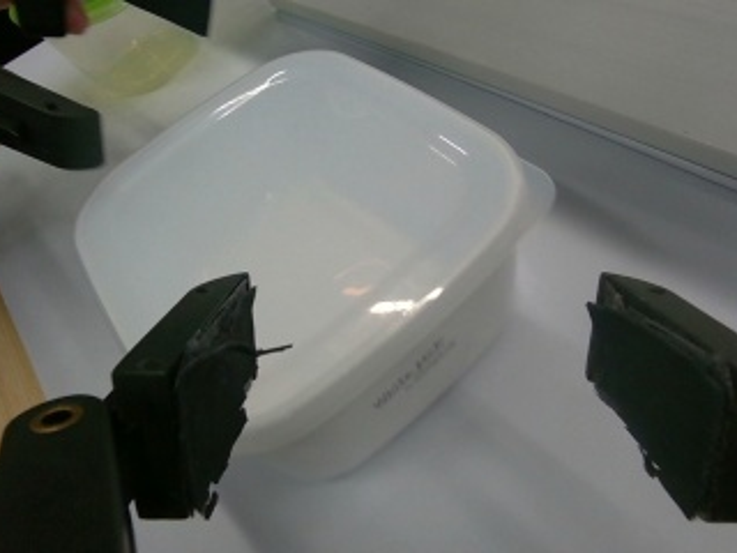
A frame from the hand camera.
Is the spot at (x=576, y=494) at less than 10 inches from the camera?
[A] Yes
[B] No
A
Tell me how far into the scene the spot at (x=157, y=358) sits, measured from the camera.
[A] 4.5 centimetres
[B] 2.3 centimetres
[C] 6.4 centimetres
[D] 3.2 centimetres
C
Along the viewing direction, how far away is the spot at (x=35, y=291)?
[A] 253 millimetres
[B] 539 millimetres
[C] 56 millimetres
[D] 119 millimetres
A
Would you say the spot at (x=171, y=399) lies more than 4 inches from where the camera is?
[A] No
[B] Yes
A
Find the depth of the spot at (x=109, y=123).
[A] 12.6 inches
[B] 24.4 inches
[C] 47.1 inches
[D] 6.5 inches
A
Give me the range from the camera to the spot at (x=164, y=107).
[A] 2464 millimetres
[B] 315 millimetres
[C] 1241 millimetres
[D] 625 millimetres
B
